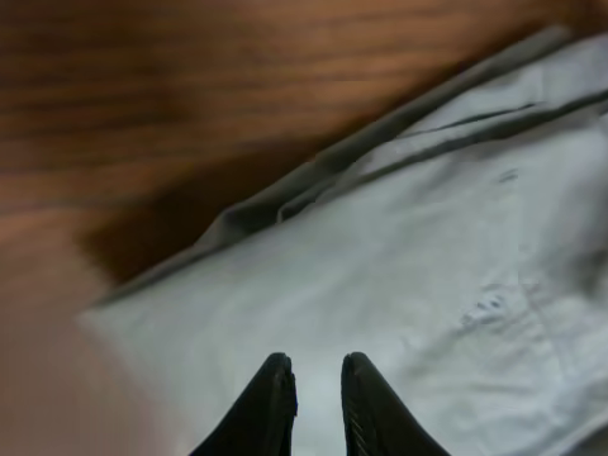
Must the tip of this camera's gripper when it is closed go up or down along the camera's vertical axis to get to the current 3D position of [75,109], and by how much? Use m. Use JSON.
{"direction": "up", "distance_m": 0.081}

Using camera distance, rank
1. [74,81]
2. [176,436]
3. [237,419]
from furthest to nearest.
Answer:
[176,436], [74,81], [237,419]

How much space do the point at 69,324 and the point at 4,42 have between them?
112mm

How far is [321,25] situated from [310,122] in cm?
4.5

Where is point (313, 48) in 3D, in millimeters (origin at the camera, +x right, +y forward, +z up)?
(5, 192, 84)

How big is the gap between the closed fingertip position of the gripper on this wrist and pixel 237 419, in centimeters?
3.4

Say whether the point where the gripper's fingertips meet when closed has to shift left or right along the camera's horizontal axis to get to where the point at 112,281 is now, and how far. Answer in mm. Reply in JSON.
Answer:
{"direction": "left", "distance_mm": 82}

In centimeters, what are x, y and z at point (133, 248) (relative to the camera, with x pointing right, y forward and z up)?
(-7.2, 17.6, -0.9)

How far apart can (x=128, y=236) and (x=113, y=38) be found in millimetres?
80

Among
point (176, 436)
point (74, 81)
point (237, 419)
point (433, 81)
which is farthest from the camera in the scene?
point (433, 81)

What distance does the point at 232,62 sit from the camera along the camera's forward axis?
18.2 cm

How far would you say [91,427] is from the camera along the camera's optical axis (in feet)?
0.578

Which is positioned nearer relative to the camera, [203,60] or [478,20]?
[203,60]

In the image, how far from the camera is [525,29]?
0.747 ft

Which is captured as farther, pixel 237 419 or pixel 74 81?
pixel 74 81

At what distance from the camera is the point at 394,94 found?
20.6 cm

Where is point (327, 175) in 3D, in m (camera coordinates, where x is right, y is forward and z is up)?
(0.011, 0.195, 0.025)

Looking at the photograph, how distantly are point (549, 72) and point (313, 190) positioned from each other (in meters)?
0.151

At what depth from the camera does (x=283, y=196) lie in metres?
0.190

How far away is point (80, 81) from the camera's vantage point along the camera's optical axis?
0.166 meters

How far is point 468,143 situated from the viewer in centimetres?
21.2

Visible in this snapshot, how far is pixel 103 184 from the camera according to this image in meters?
0.171

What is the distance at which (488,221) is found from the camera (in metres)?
0.219

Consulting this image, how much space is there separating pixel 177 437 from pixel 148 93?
152 mm

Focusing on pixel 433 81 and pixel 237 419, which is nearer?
pixel 237 419

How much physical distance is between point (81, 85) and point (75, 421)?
138 millimetres

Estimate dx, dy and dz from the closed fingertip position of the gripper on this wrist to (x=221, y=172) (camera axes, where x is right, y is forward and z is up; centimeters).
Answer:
(-3.9, 8.9, 5.8)
